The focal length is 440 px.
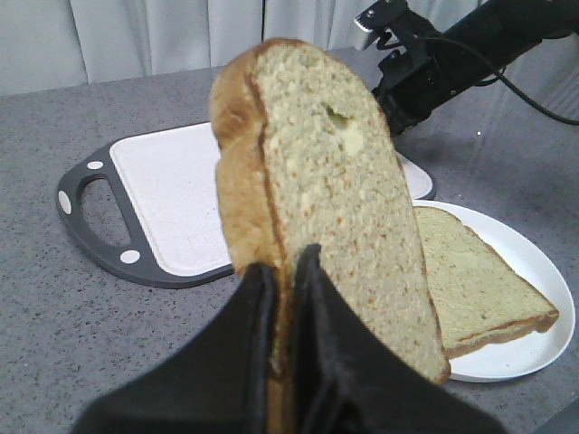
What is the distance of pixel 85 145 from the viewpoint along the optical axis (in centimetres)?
51.2

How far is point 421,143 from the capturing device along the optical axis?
0.561m

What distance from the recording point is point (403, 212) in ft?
0.609

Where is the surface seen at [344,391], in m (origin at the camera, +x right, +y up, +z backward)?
(0.008, -0.029, -0.066)

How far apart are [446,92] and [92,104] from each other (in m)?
0.444

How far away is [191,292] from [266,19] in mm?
523

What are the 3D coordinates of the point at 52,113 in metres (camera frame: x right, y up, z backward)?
(-0.301, 0.106, -0.565)

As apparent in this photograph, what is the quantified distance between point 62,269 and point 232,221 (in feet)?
0.943

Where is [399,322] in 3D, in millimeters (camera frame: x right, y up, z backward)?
(40, -46, -164)

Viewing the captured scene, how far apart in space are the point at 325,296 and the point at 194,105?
54.7 cm

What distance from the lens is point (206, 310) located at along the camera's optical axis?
33.7cm

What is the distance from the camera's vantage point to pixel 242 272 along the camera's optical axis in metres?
0.129

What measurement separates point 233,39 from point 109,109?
24.3 cm

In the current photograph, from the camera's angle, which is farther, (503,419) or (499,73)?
(499,73)

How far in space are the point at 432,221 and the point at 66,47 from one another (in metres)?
0.522

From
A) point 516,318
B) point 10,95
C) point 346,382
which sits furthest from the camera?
point 10,95

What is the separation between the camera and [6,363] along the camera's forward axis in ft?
0.965

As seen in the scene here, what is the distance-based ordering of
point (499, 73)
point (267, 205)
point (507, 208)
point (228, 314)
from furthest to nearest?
1. point (507, 208)
2. point (499, 73)
3. point (267, 205)
4. point (228, 314)

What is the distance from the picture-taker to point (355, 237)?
0.154m

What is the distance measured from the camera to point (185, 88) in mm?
650

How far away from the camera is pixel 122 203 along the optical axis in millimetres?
422

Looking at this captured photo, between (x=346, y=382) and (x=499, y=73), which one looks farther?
(x=499, y=73)
